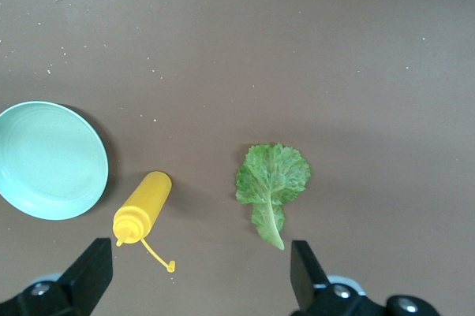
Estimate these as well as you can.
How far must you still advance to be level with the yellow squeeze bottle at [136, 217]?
~184 millimetres

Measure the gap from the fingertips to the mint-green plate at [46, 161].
~440 millimetres

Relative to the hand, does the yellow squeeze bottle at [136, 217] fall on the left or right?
Left

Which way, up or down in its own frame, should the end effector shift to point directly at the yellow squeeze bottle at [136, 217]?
Down

